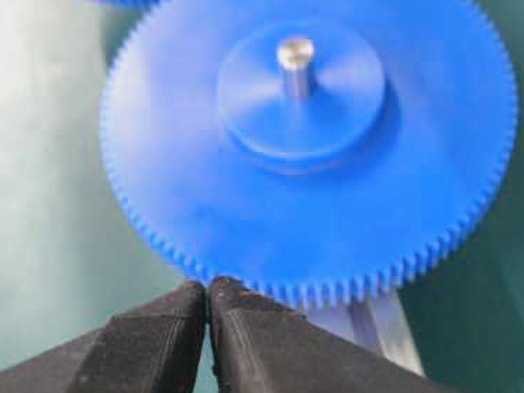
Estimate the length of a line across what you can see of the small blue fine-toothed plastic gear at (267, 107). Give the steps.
True size ≈ 14.7 cm
Opposite edges: (113, 66), (504, 172)
Size in the image = √((504 - 113)² + (172 - 66)²) = 405 px
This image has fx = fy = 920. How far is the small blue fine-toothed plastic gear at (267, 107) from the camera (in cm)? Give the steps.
Depth = focal length · true size / size in the image = 920 · 14.7 / 405 = 33.4 cm
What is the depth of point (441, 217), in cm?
30.3
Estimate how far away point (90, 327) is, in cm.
36.0
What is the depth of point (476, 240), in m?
0.351
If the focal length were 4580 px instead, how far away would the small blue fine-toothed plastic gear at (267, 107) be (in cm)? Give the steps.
Depth = focal length · true size / size in the image = 4580 · 14.7 / 405 = 166.2 cm
